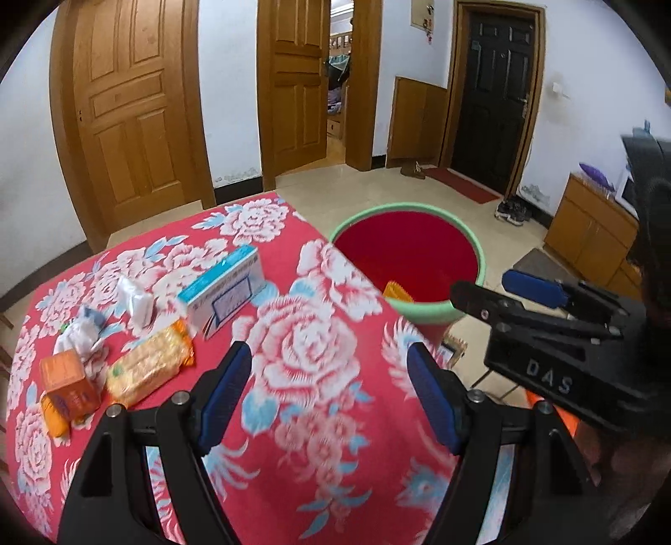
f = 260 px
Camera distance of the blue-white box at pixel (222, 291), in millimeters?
211 millimeters from the camera.
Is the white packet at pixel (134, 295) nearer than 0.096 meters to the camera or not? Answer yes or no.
No
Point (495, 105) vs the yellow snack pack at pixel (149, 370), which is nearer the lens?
I'd say the yellow snack pack at pixel (149, 370).
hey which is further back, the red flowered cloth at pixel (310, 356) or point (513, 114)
Point (513, 114) lies farther out.
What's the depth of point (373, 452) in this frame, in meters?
Its depth is about 0.147 meters.
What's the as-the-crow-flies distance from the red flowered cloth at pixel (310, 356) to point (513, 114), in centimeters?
Around 260.3 centimeters, point to point.
